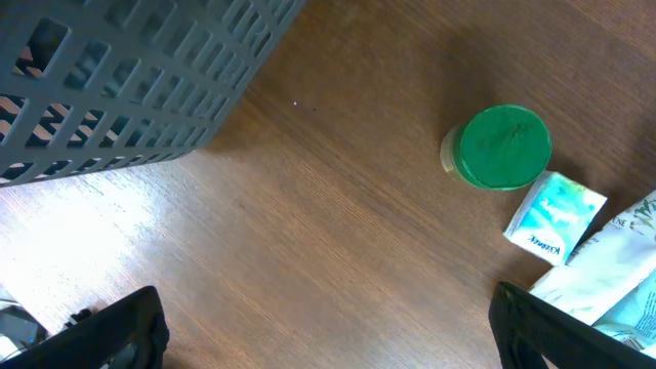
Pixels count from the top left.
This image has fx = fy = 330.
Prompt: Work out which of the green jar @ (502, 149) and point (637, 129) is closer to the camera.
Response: The green jar @ (502, 149)

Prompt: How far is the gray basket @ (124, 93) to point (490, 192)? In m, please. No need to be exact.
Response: Around 0.32 m

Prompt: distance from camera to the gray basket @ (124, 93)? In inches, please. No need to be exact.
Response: Around 7 in

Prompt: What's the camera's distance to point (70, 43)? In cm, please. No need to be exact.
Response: Around 14 cm

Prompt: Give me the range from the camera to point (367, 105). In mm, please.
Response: Around 349 mm

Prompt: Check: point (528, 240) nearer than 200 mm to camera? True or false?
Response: False

